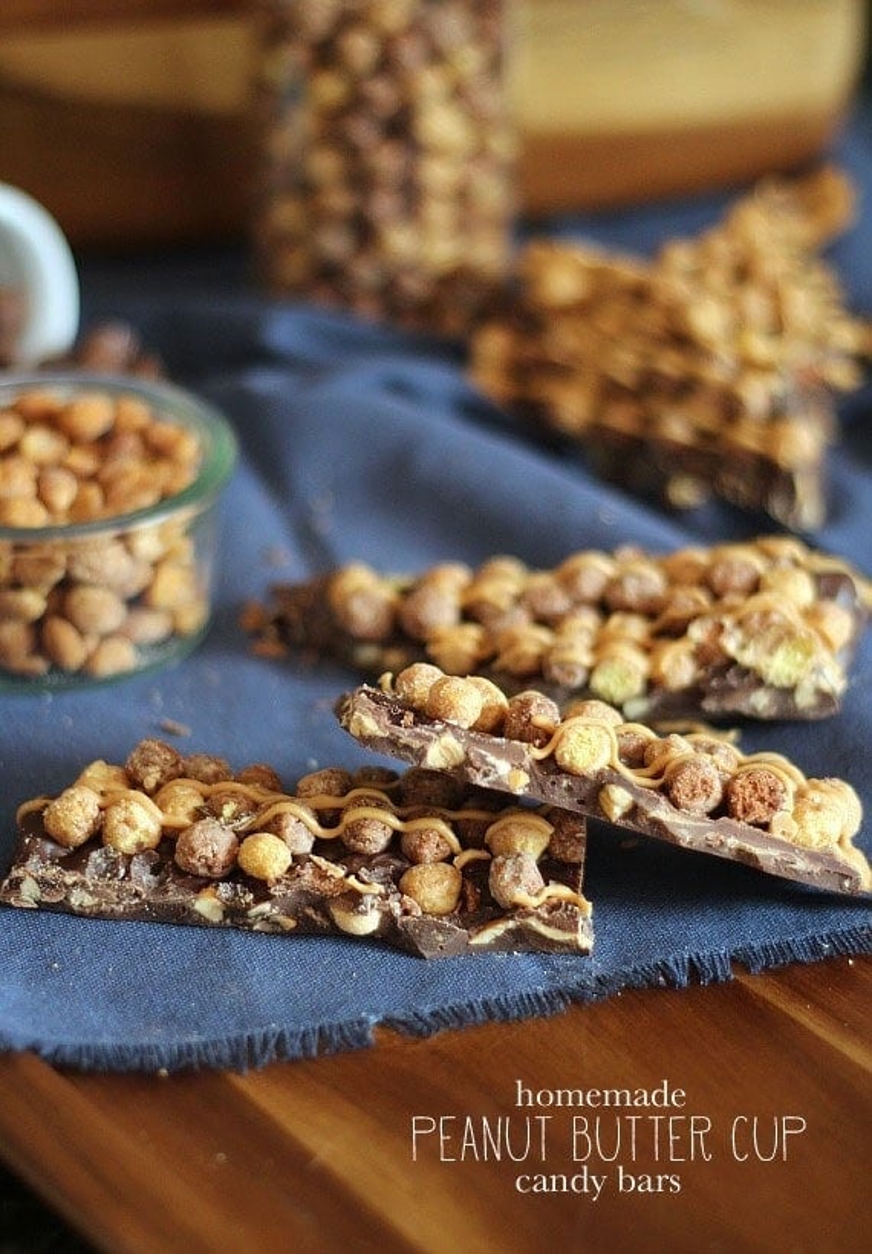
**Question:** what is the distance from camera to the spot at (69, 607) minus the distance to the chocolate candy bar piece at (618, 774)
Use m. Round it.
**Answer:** 0.07 meters

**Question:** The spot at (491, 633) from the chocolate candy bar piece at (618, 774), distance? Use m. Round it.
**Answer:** 0.08 meters

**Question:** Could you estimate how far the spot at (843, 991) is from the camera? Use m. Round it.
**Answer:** 0.45 meters

